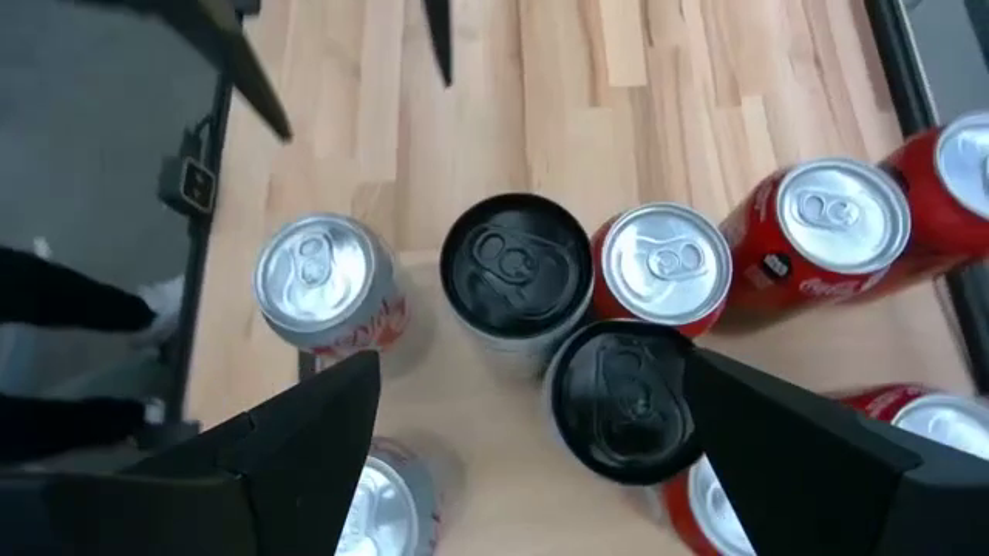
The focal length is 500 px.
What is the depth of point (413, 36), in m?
0.580
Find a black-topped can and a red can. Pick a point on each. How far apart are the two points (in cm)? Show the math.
Black-topped can: at (516, 271), depth ≈ 17.9 cm
Red can: at (815, 230), depth ≈ 21.2 cm
Difference in the image plane ≈ 13.0 cm
Depth difference = 21.2 - 17.9 = 3.3 cm
Straight-line distance = √(difference in the image plane² + depth difference²) = √(13.0² + 3.3²) = 13.4 cm
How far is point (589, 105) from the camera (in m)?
0.540
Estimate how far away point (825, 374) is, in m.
0.309
